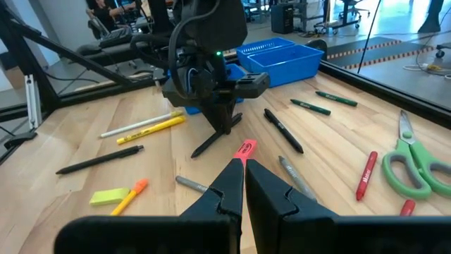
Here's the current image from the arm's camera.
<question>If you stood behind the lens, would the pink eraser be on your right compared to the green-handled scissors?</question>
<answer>no</answer>
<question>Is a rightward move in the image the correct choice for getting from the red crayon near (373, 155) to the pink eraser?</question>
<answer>no</answer>
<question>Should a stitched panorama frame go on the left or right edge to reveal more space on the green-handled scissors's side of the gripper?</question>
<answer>right</answer>
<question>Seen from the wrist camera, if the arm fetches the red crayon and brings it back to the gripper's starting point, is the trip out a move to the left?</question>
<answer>no</answer>
